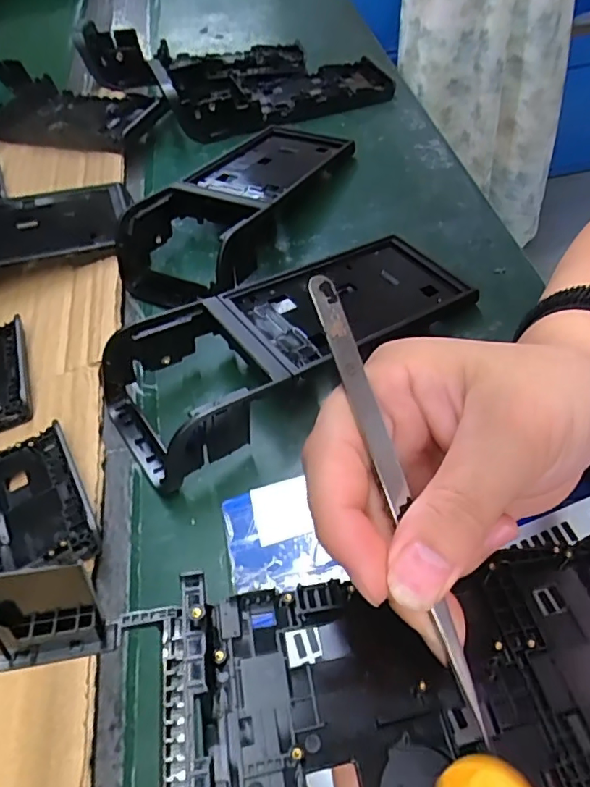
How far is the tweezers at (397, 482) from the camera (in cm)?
14.9
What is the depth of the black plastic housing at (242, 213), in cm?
39.0
